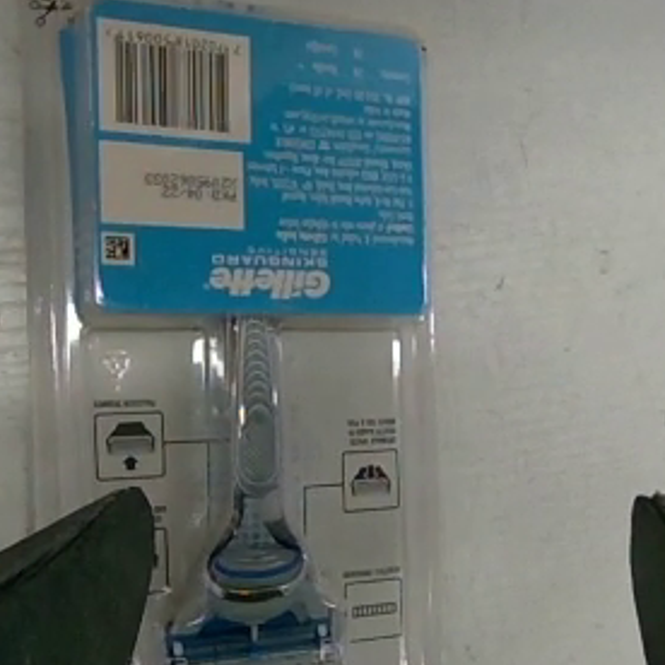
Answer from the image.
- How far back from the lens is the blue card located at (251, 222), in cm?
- approx. 22.0 centimetres
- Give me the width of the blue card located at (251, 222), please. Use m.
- approx. 0.083 metres
